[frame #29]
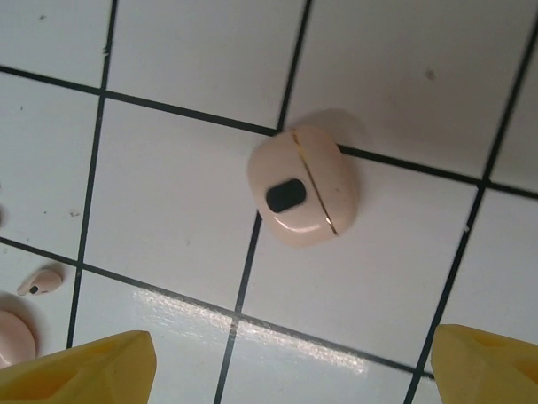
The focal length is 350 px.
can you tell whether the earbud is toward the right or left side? Left
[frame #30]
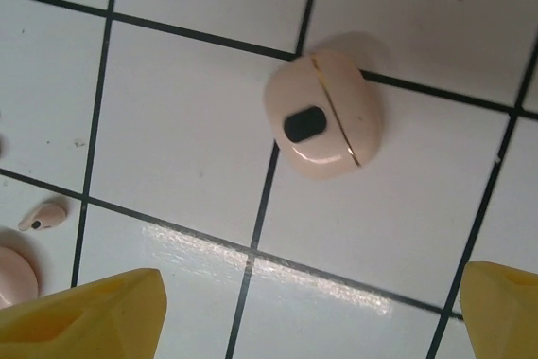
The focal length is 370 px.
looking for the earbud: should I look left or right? Left
